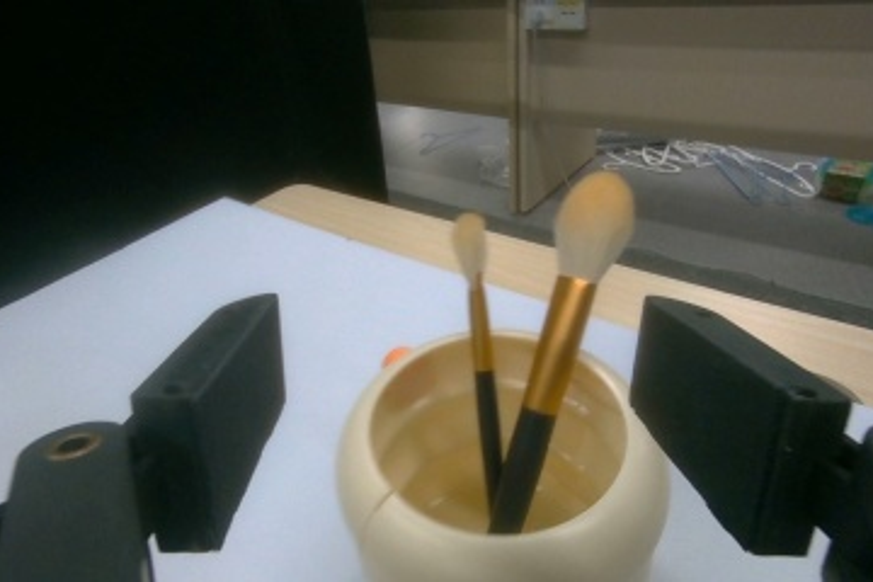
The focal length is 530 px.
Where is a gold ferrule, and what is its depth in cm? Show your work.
Location: (558, 347)
Edges: (539, 410), (578, 279)
Span in pixels = √((578 − 539)² + (410 − 279)²) = 137 px
Real span ≈ 4.4 cm
Depth = focal length × real span ÷ span in pixels = 530 × 4.4 ÷ 137 = 17.0 cm
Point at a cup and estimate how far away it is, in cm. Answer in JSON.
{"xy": [411, 474], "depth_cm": 20.5}
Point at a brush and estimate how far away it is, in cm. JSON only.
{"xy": [597, 212], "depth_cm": 16.4}
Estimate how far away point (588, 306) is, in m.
0.169
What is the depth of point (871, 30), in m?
1.046
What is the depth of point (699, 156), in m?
2.019
